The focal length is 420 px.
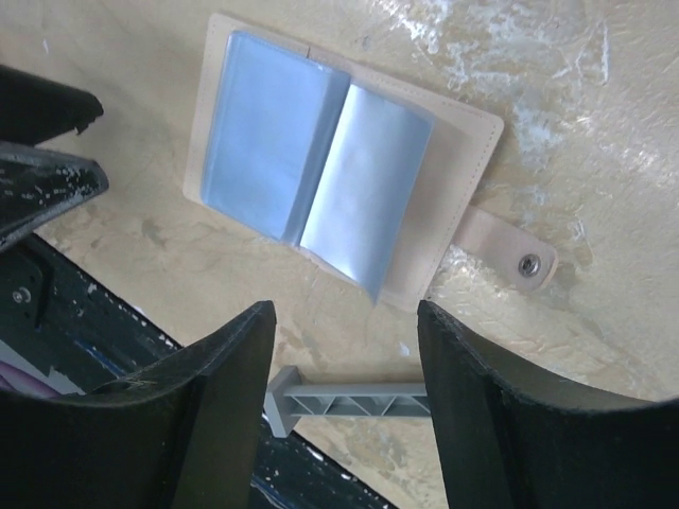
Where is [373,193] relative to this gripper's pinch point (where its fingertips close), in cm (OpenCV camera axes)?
(1.4, -5.0, 5.0)

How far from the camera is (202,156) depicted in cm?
24.7

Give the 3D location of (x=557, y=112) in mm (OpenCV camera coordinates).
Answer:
(89, -63, 176)

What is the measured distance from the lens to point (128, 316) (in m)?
0.314

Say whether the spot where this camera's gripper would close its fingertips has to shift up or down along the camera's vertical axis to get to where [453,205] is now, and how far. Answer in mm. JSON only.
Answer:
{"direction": "up", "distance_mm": 45}

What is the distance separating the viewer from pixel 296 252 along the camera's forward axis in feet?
0.801

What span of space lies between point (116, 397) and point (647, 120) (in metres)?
0.201

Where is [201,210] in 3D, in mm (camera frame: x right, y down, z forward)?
(-92, -32, 260)

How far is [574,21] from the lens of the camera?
164 mm

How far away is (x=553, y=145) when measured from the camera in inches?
7.09

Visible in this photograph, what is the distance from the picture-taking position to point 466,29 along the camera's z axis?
7.00 inches

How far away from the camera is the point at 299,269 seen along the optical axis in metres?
0.248

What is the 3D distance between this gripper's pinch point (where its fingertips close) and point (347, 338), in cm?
10.6

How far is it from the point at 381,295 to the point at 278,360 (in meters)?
0.097

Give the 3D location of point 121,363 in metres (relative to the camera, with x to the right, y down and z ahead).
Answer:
(-0.183, 0.083, 0.334)

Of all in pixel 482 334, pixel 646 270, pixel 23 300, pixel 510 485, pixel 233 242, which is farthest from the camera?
pixel 23 300

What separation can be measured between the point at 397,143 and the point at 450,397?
116 mm

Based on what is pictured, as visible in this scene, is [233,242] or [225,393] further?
[233,242]

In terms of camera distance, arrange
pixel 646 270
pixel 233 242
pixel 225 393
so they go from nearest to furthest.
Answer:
pixel 225 393 < pixel 646 270 < pixel 233 242

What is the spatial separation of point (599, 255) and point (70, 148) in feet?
1.078

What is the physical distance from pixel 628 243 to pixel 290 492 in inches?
10.87

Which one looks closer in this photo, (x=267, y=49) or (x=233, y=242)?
(x=267, y=49)

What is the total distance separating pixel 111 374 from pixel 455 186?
12.12 inches

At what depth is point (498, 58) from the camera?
0.177m

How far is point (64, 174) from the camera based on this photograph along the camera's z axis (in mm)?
156

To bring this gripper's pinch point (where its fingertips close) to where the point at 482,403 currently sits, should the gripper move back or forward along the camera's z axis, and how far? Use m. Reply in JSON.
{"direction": "back", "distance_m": 0.070}

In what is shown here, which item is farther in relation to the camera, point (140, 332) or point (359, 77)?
point (140, 332)
